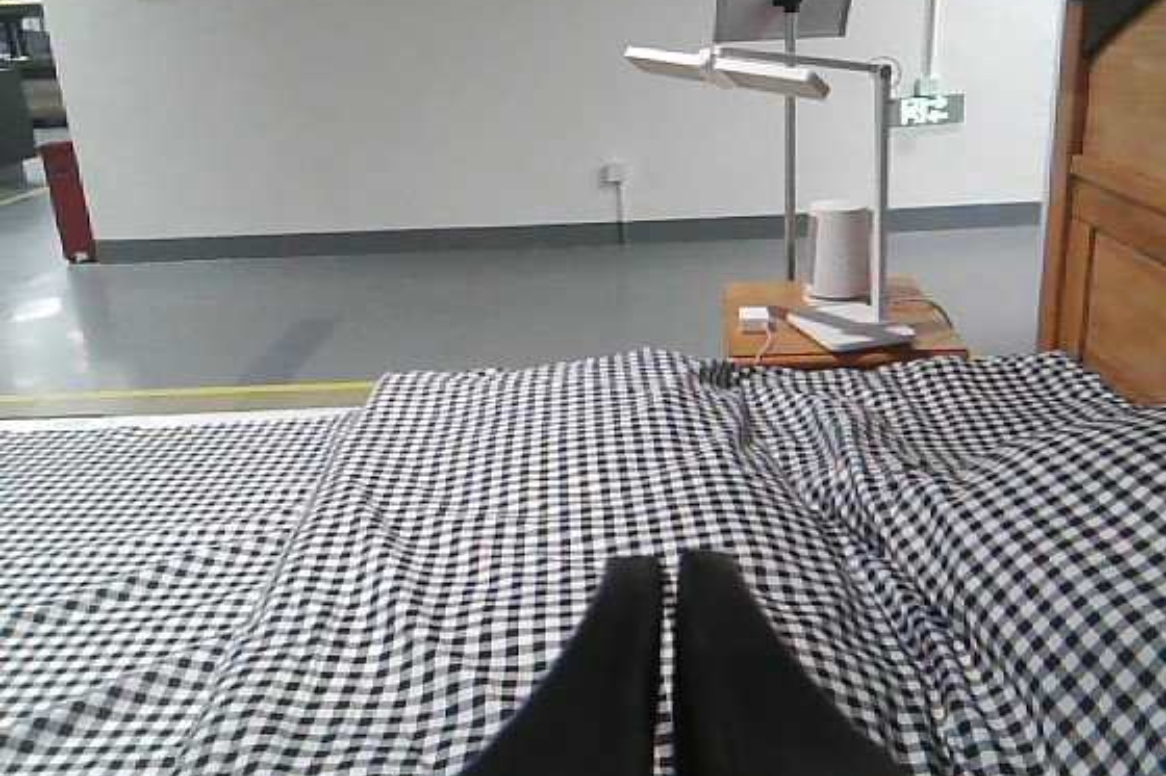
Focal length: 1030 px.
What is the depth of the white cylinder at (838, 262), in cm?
191.6
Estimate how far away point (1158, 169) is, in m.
1.225
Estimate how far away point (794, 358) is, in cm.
168.5
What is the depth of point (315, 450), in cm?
141.3
